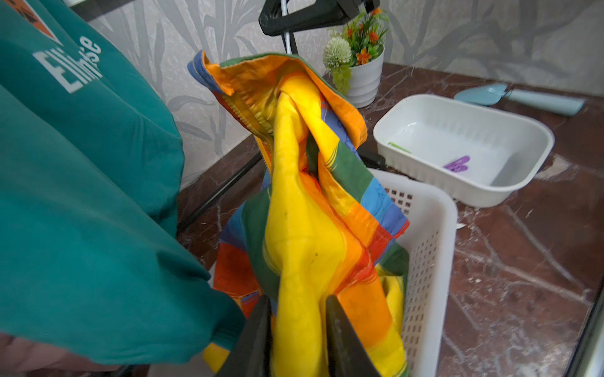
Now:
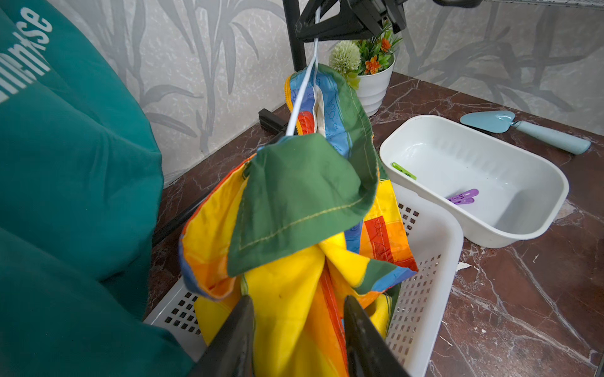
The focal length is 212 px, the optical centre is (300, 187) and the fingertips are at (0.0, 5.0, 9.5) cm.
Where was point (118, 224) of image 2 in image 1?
[152, 183]
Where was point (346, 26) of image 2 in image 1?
[325, 16]
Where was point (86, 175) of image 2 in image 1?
[129, 145]
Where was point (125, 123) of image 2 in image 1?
[154, 115]
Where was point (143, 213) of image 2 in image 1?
[169, 178]
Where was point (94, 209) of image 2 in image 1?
[136, 169]
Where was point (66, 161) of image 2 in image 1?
[117, 132]
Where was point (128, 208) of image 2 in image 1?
[158, 173]
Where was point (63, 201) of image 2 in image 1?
[115, 160]
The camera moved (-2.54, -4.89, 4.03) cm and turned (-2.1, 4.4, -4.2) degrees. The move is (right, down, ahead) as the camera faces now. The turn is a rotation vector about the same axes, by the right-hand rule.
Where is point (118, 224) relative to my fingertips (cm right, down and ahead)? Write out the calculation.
Match in image 1: (152, 183)
Lens distortion: small
Without the rotation = (152, 183) rotated by (2.1, -4.4, 4.2) degrees = (127, 163)
Shift in y = 163 − 224 = -61 px
Pixels from centre = 163 − 187 = -24 px
Depth = (focal length × move down − pixels from centre × move ahead) ÷ shift = (212 × (-4.89) − (-24) × 4.03) ÷ (-61) = (-1036.68 − (-96.72)) ÷ (-61) = -939.96 ÷ (-61) = 15.4 cm
Right of the camera ≈ -13.2 cm
Down from the camera ≈ 2.5 cm
From the fingertips = (right, down, depth) − fingertips = (-13.2, 2.5, 15.4) − (0.0, 5.0, 9.5) = (-13.2, -2.5, 5.9) cm
Between the fingers? no
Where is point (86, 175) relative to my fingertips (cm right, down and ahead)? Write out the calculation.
Match in image 1: (129, 145)
Lens distortion: small
Without the rotation = (129, 145) rotated by (2.1, -4.4, 4.2) degrees = (103, 120)
Shift in y = 120 − 175 = -55 px
Pixels from centre = 120 − 187 = -67 px
Depth = (focal length × move down − pixels from centre × move ahead) ÷ shift = (212 × (-4.89) − (-67) × 4.03) ÷ (-55) = (-1036.68 − (-270.01)) ÷ (-55) = -766.67 ÷ (-55) = 13.9 cm
Right of the camera = (x − centre x) × depth ÷ focal length = (86 − 300) × 13.9 ÷ 212 = -14.0 cm
Down from the camera = (y − centre y) × depth ÷ focal length = (175 − 187) × 13.9 ÷ 212 = -0.8 cm
From the fingertips = (right, down, depth) − fingertips = (-14.0, -0.8, 13.9) − (0.0, 5.0, 9.5) = (-14.0, -5.8, 4.4) cm
Between the fingers? no
